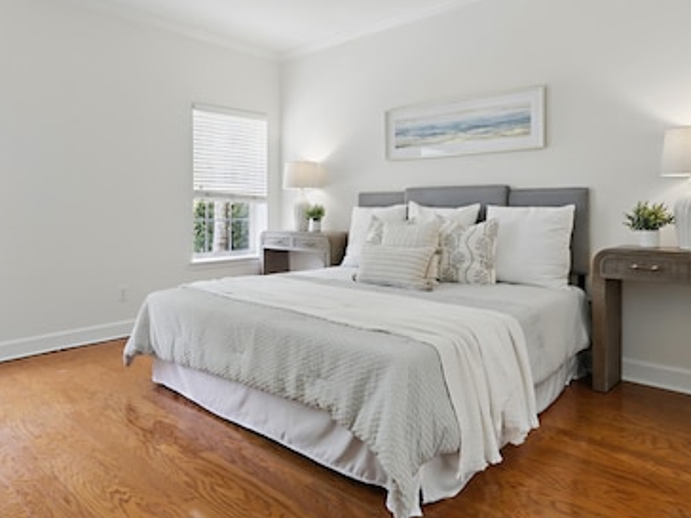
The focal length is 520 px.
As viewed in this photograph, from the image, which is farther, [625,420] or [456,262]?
[456,262]

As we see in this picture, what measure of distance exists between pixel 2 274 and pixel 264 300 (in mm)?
2160

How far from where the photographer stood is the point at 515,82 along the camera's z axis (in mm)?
3712

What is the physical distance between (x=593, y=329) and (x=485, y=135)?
157 centimetres

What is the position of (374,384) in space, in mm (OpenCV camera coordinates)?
(103, 442, 1932)

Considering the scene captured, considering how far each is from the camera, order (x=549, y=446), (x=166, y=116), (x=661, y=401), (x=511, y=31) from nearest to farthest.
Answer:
(x=549, y=446)
(x=661, y=401)
(x=511, y=31)
(x=166, y=116)

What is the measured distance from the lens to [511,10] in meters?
3.66

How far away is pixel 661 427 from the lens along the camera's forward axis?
270 centimetres

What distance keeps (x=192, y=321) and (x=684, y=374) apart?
2840 mm

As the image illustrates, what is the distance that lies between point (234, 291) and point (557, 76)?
8.51ft

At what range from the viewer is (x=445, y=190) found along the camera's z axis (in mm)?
4026

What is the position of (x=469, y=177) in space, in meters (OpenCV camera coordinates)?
(0.96, -0.65, 4.01)

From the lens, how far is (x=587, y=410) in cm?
291

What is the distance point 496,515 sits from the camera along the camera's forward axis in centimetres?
195

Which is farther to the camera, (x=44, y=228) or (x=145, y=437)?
(x=44, y=228)

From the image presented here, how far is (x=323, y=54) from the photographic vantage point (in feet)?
16.1

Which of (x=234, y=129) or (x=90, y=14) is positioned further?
(x=234, y=129)

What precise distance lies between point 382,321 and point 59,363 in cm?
256

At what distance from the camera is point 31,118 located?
3600 millimetres

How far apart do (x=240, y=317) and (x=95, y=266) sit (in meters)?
2.17

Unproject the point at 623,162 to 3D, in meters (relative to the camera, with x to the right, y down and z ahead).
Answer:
(1.75, -0.63, 3.29)

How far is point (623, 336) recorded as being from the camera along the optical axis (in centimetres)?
339

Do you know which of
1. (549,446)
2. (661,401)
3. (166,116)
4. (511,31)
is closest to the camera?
(549,446)
